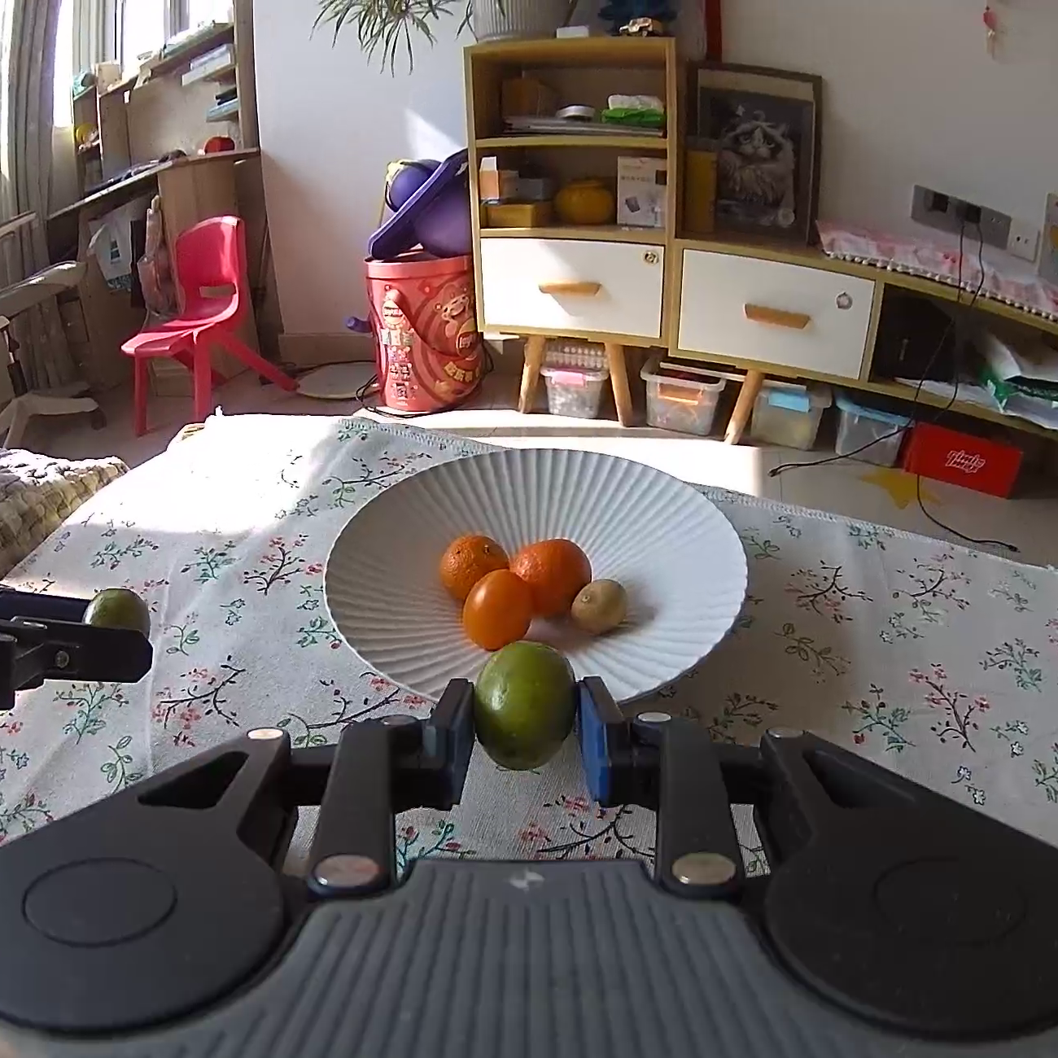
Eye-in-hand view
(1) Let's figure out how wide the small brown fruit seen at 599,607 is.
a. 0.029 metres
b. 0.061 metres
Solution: a. 0.029 metres
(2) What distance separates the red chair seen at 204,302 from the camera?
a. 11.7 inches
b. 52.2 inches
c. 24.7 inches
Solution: b. 52.2 inches
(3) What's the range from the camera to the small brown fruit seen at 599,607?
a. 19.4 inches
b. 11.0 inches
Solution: b. 11.0 inches
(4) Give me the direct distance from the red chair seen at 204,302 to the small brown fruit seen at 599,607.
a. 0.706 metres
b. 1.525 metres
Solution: b. 1.525 metres
